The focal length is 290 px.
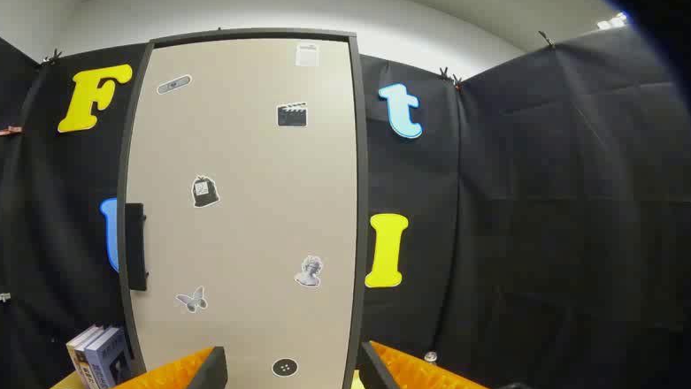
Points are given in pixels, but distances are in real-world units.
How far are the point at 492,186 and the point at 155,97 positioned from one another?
3.516 ft

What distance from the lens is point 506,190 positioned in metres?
0.944

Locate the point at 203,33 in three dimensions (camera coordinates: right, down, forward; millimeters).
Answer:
(-229, -343, 397)

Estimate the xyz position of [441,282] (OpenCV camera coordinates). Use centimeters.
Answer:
(42.0, 41.1, 113.8)

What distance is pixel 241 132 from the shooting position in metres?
0.396

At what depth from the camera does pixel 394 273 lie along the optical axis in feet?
3.532

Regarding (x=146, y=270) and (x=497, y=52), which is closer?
(x=146, y=270)

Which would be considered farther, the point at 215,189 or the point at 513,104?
the point at 513,104

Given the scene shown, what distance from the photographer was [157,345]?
327 millimetres

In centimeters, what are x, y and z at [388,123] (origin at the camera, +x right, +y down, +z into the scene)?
(18.1, -32.9, 113.2)

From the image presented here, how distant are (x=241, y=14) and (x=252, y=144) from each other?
107.1 centimetres

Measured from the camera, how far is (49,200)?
607mm

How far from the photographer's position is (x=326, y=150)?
41.6 cm

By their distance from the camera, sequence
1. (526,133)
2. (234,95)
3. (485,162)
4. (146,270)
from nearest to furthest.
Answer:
(146,270)
(234,95)
(526,133)
(485,162)

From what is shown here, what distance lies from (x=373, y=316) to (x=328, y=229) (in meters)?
0.822

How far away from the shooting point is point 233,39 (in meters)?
0.412

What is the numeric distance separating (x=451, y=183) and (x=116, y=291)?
4.404 ft

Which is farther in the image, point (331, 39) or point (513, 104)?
point (513, 104)

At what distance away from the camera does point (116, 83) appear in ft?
2.457

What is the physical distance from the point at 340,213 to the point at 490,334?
34.80 inches

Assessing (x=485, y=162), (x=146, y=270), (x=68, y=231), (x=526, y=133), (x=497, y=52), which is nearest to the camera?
(x=146, y=270)

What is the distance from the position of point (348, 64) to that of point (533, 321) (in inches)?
38.18

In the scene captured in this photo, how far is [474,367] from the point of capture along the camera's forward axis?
2.764ft
